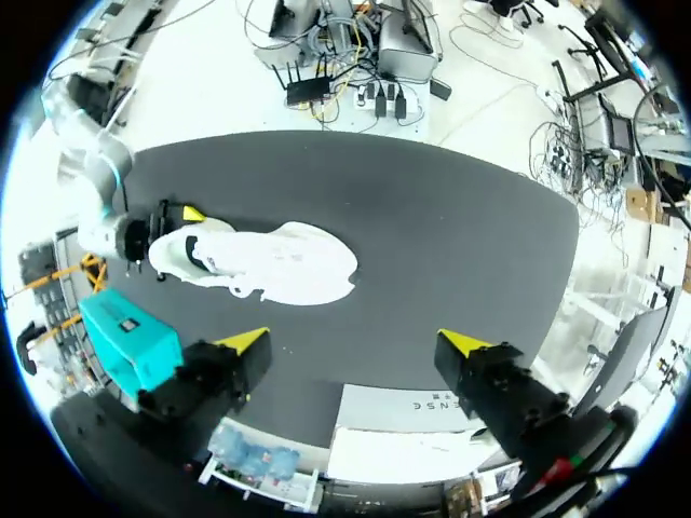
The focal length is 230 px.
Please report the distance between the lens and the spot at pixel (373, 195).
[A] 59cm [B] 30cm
[B]
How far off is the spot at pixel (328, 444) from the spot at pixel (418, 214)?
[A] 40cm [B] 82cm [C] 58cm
[C]
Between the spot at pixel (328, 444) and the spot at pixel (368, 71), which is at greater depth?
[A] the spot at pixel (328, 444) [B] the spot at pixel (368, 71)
[B]
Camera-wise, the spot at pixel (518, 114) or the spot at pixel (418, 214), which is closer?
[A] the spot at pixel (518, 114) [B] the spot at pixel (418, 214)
[B]
